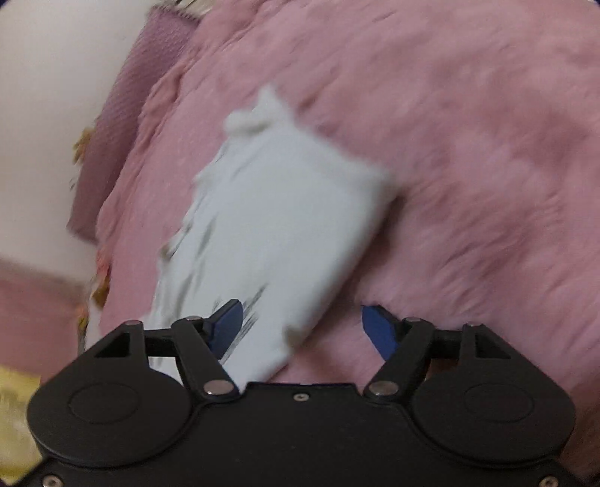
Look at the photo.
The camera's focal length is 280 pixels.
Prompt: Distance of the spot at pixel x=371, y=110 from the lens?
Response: 16.5 centimeters.

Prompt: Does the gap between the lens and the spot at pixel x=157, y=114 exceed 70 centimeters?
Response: Yes.

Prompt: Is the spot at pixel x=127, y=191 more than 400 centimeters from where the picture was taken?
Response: No.

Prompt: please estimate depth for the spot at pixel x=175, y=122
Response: 97.2 centimeters.

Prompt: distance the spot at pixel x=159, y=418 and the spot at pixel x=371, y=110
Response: 18.7 centimeters.

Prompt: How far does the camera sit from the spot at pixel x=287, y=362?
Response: 16.4 centimeters.

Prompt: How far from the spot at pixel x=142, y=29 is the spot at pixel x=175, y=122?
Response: 116.8 centimeters.

